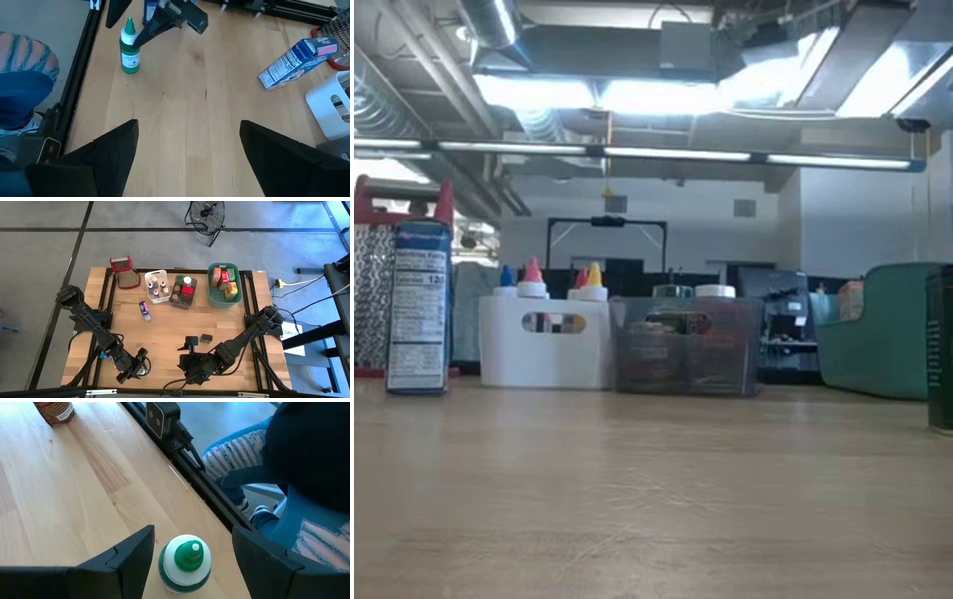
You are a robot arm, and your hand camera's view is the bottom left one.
The width across the green-tipped white cap at (186, 561) works out to 1.6 cm.
Of the two, the green-tipped white cap at (186, 561) and the brown jar at (55, 410), the farther is the brown jar.
